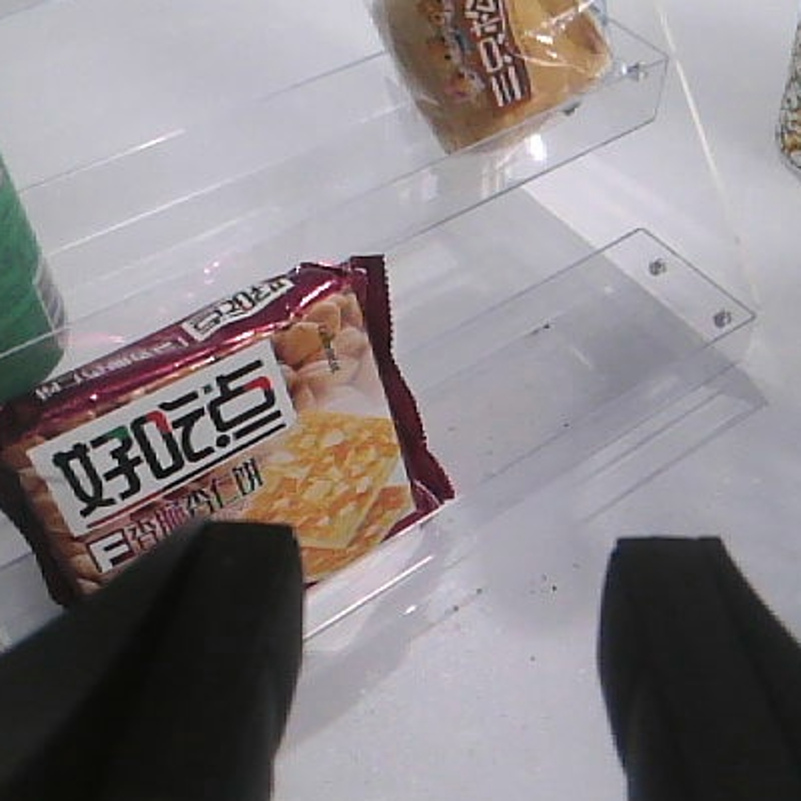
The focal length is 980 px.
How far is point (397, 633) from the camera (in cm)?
38.7
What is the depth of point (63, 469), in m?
0.296
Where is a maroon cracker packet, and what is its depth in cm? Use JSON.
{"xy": [267, 407], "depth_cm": 32.9}
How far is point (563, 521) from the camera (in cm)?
42.0
